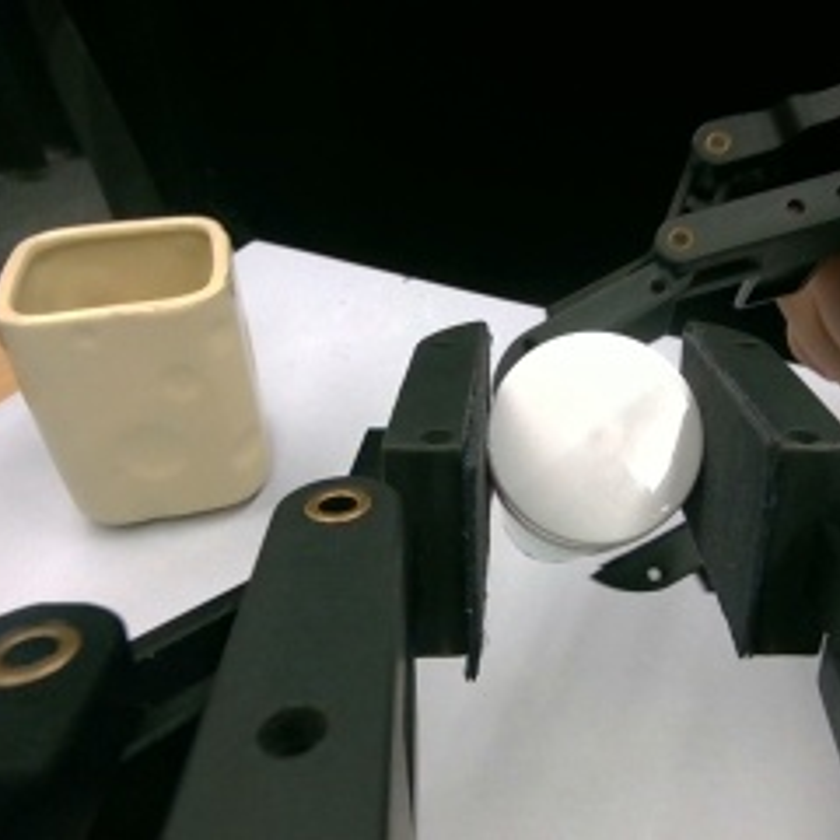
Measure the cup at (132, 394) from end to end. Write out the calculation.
Physical size ≈ 12.6 cm
Opposite edges: (100, 227), (157, 519)
Size in the image = √((157 - 100)² + (519 - 227)²) = 298 px
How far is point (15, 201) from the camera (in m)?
2.122
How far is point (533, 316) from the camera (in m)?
0.480
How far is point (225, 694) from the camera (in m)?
0.049
